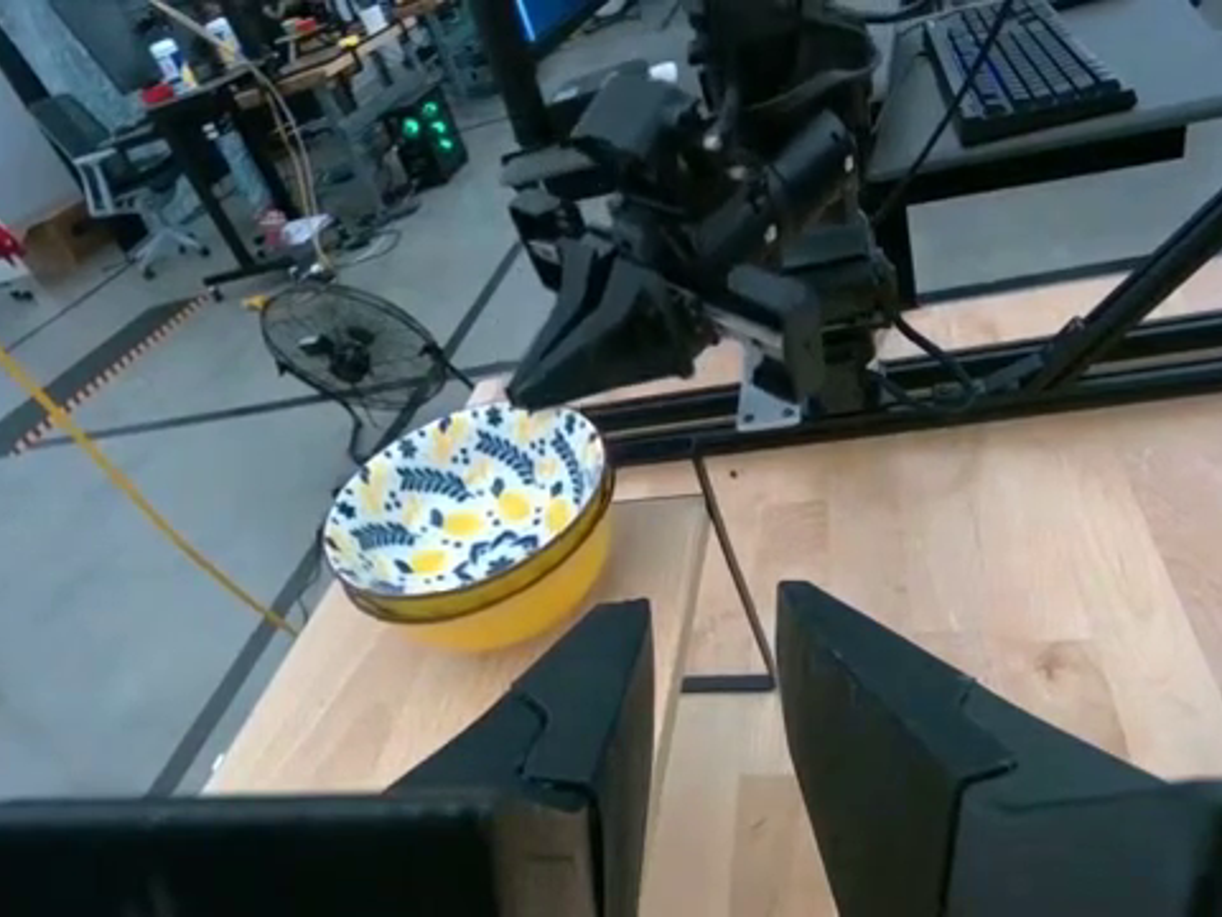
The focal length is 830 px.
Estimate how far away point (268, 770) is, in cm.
33.4
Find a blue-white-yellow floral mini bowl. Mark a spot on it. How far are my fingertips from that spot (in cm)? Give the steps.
Where the fingertips would meet: pixel (704, 611), depth ≈ 11.0 cm
Blue-white-yellow floral mini bowl: pixel (477, 500), depth ≈ 37.9 cm
Ahead = object depth − fingertip depth = 37.9 − 11.0 = 26.9 cm
Right of the fingertips ≈ -7.9 cm
Down from the fingertips ≈ -0.4 cm
Distance = √(ahead² + right² + down²) = √(26.9² + (-7.9)² + (-0.4)²) = 28.0 cm
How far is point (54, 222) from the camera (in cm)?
546.1
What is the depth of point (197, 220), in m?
4.81
